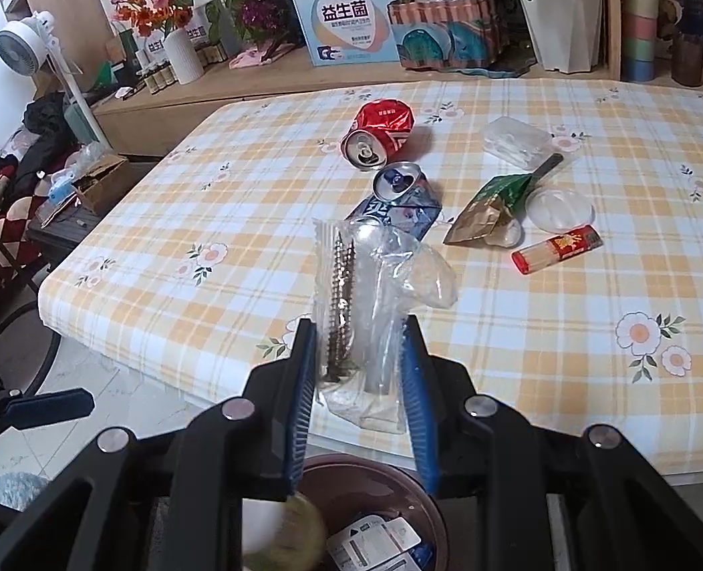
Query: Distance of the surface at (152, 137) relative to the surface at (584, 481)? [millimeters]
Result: about 1638 mm
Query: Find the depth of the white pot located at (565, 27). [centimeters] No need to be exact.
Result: about 54 cm
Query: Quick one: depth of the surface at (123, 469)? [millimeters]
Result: about 63 mm
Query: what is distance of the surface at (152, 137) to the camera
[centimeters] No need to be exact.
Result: about 136 cm
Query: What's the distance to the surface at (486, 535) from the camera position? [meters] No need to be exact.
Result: about 0.05 m
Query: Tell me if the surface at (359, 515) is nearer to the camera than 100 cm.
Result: yes
